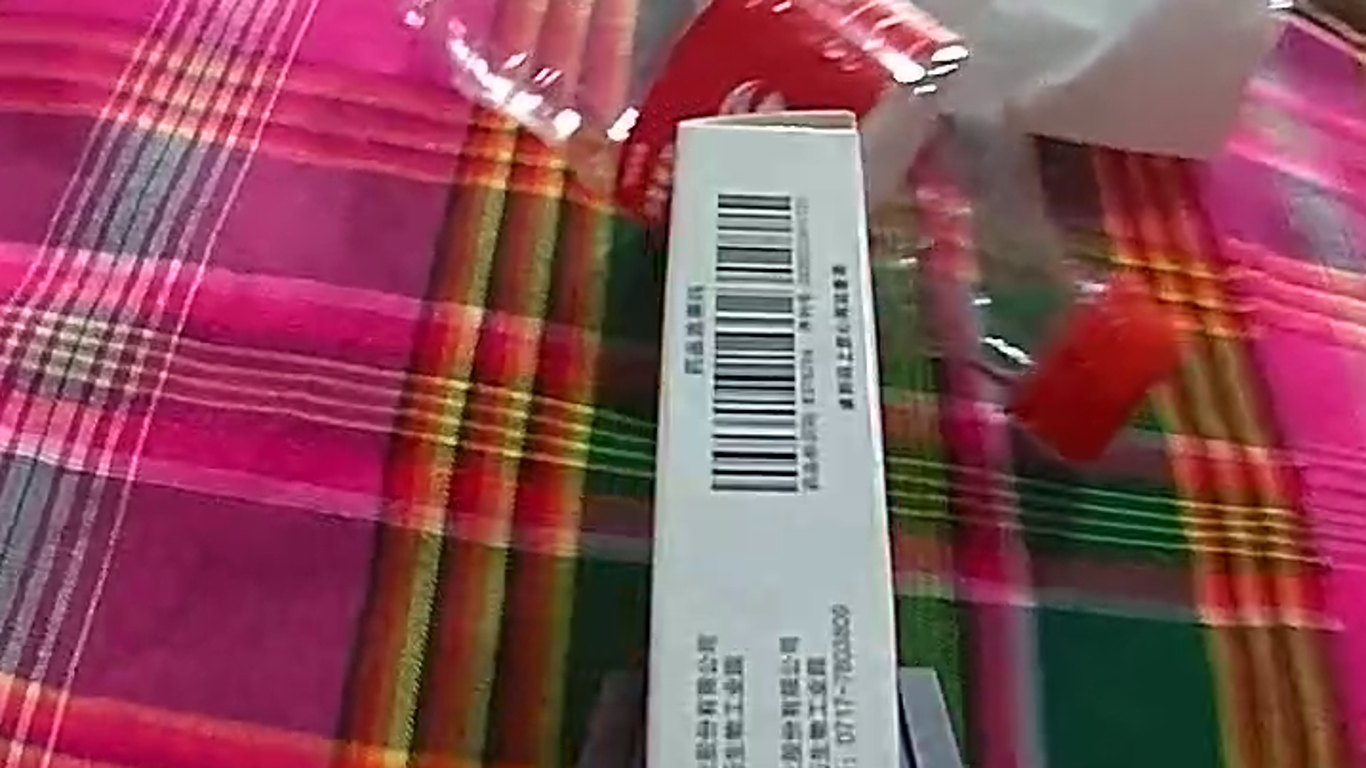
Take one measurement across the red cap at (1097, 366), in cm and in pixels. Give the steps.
Actual size ≈ 3.0 cm
Endpoints: (1038, 439), (1153, 299)
Size in pixels = √((1153 - 1038)² + (439 - 299)²) = 181 px
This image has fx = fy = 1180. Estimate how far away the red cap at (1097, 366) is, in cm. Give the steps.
Depth = focal length · actual size / size in pixels = 1180 · 3.0 / 181 = 19.6 cm
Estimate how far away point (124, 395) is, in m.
0.160
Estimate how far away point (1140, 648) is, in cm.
18.9
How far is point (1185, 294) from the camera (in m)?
0.246
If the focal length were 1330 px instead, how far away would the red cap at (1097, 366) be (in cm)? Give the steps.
Depth = focal length · actual size / size in pixels = 1330 · 3.0 / 181 = 22.0 cm
